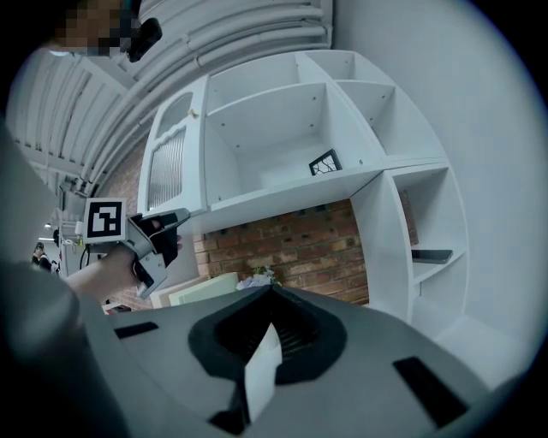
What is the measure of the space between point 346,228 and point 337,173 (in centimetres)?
34.1

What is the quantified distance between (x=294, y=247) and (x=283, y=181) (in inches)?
10.54

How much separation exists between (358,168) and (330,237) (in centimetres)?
33.2

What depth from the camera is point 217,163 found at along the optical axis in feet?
1.17

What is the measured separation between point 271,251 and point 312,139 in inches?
20.02

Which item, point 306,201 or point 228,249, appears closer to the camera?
point 306,201

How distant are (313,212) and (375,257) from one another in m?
0.28

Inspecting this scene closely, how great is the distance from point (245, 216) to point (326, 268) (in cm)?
37.8

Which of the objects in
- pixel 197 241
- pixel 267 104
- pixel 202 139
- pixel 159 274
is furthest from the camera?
pixel 197 241

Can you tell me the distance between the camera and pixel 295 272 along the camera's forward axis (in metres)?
0.51

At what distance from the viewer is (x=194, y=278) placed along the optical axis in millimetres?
475

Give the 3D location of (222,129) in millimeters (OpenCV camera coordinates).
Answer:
(-179, -315, 377)

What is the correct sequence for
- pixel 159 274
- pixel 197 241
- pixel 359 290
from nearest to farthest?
pixel 159 274
pixel 359 290
pixel 197 241

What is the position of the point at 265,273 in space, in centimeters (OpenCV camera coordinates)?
(-3.4, 20.7, 47.9)

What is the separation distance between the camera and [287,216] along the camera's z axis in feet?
1.75

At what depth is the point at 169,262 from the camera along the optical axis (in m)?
0.20

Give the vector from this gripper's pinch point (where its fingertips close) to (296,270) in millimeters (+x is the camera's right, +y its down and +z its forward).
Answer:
(101, 155, 399)

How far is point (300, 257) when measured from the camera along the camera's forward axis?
1.666ft

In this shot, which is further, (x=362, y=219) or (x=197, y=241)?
(x=197, y=241)

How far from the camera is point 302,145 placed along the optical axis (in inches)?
19.31

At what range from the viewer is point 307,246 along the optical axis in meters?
0.51

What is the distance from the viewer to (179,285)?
1.194 ft

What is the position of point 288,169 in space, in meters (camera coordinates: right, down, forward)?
(0.057, -0.200, 0.491)

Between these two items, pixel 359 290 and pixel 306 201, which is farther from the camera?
pixel 359 290

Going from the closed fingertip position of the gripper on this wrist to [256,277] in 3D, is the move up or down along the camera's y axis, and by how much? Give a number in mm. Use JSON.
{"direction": "down", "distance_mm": 138}

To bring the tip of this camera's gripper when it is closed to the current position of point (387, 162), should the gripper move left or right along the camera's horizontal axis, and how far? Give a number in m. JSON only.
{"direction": "right", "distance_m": 0.248}

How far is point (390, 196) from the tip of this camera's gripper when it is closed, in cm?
29.2
